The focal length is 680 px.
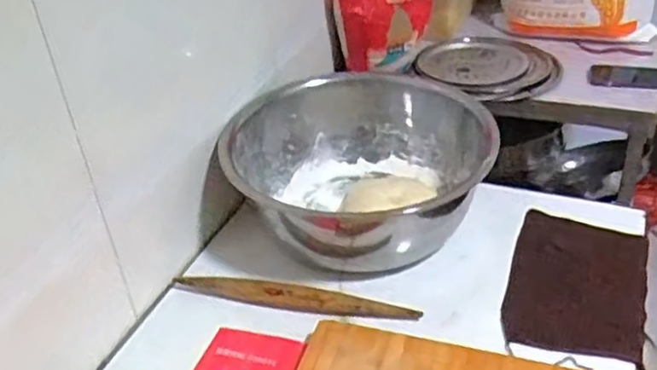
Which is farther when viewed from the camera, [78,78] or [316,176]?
[78,78]

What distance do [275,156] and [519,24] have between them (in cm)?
68.1

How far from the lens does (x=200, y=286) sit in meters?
0.93

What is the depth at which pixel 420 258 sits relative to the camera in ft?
3.09

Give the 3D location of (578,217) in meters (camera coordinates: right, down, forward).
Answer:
(0.381, 0.050, 1.038)

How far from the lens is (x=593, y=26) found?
140.4 cm

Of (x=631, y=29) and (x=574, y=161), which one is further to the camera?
(x=574, y=161)

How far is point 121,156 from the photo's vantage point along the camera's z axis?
1309mm

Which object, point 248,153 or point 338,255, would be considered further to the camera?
point 248,153

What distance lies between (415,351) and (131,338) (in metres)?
0.37

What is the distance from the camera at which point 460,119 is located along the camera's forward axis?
3.599ft

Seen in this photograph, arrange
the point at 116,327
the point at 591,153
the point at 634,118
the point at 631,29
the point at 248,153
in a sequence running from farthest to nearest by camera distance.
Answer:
the point at 591,153 > the point at 631,29 > the point at 634,118 > the point at 248,153 > the point at 116,327

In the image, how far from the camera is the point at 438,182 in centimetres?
114.5

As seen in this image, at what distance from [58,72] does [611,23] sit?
3.675 ft

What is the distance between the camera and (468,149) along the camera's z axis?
1114mm

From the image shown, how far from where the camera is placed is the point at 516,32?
4.909 feet

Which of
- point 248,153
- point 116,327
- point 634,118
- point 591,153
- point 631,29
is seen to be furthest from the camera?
point 591,153

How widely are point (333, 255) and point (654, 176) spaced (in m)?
1.48

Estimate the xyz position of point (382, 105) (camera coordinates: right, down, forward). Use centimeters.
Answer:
(9.3, -13.6, 116.1)

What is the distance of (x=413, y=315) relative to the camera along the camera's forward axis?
0.88 m

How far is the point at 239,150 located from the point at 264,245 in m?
0.16

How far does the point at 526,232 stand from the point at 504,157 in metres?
0.65

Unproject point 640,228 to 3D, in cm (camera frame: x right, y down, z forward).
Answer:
(46.4, 6.4, 101.0)
